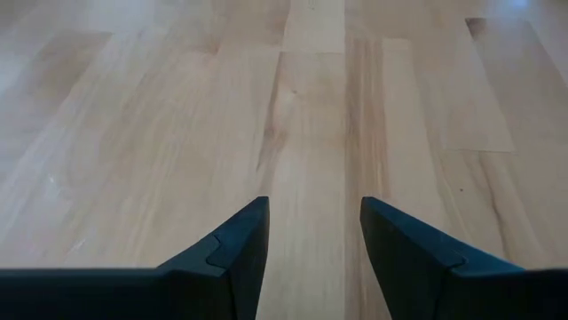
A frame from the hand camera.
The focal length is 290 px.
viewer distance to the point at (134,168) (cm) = 16.0
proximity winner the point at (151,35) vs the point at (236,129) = point at (236,129)
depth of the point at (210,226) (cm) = 14.0
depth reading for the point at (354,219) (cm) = 14.0
